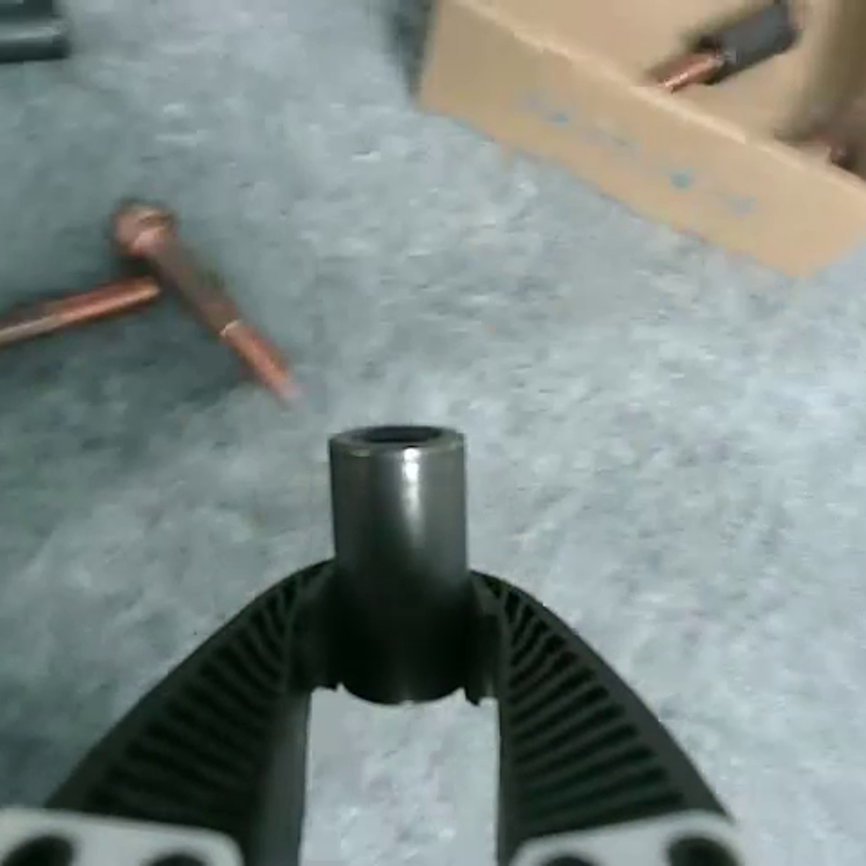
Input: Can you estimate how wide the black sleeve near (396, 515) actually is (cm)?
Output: 1.8
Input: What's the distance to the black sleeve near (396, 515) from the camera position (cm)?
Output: 10.2
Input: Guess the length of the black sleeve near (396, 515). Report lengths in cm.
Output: 3.7
